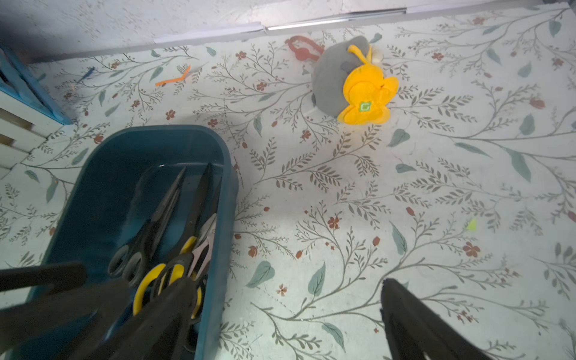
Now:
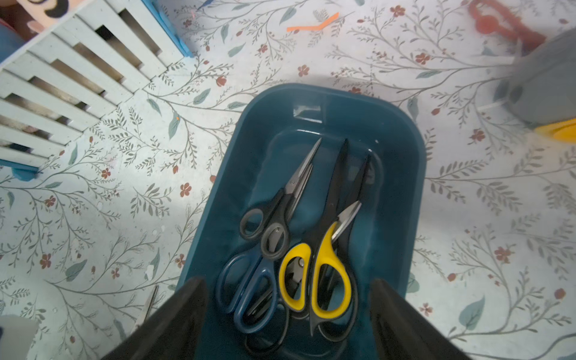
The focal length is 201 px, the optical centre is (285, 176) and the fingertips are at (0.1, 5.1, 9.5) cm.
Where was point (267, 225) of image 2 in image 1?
[130, 257]
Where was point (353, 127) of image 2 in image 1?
[211, 152]
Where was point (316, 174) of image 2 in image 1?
[185, 198]
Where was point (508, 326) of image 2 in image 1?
[344, 281]
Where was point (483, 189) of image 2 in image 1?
[314, 174]
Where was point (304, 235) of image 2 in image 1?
[165, 256]
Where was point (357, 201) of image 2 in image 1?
[214, 213]
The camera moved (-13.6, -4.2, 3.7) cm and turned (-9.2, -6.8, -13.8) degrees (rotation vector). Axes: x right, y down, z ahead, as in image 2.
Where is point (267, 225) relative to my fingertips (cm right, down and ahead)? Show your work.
Match in image 1: (130, 257)
Lens distortion: small
Without the rotation = (130, 257) rotated by (9.2, 6.8, 13.8) degrees = (160, 185)
Shift in x = 160 − 267 = -107 px
Pixels from centre = 160 − 285 = -125 px
Depth = (focal length × move right − pixels from centre × move ahead) ÷ shift = (201 × (-13.6) − (-125) × 3.7) ÷ (-107) = (-2733.6 − (-462.5)) ÷ (-107) = -2271.1 ÷ (-107) = 21.2 cm
Right of the camera ≈ -1.9 cm
Down from the camera ≈ 4.8 cm
From the fingertips = (right, down, depth) − fingertips = (-1.9, 4.8, 21.2) − (0.1, 5.1, 9.5) = (-2.0, -0.3, 11.7) cm
If I closed now, would that point be between the fingertips? no
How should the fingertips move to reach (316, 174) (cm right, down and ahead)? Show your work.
Match in image 1: (185, 198)
Lens distortion: small
Without the rotation = (185, 198) rotated by (9.2, 6.8, 13.8) degrees = (214, 145)
Shift in x = 214 − 316 = -102 px
Pixels from centre = 214 − 285 = -71 px
Depth = (focal length × move right − pixels from centre × move ahead) ÷ shift = (201 × (-13.6) − (-71) × 3.7) ÷ (-102) = (-2733.6 − (-262.7)) ÷ (-102) = -2470.9 ÷ (-102) = 24.2 cm
Right of the camera = (x − centre x) × depth ÷ focal length = (316 − 285) × 24.2 ÷ 201 = 3.7 cm
Down from the camera = (y − centre y) × depth ÷ focal length = (174 − 176) × 24.2 ÷ 201 = -0.2 cm
From the fingertips = (right, down, depth) − fingertips = (3.7, -0.2, 24.2) − (0.1, 5.1, 9.5) = (3.6, -5.3, 14.7) cm
If I closed now, would that point be between the fingertips? no
